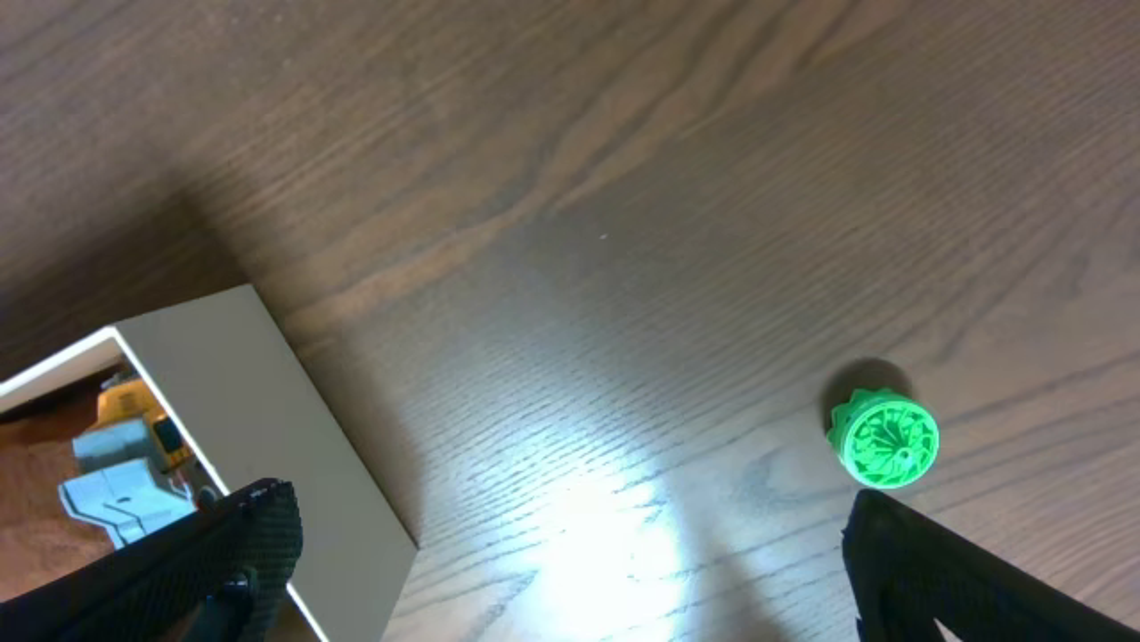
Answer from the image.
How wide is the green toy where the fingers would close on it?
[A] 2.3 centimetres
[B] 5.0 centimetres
B
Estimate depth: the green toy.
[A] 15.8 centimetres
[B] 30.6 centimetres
B
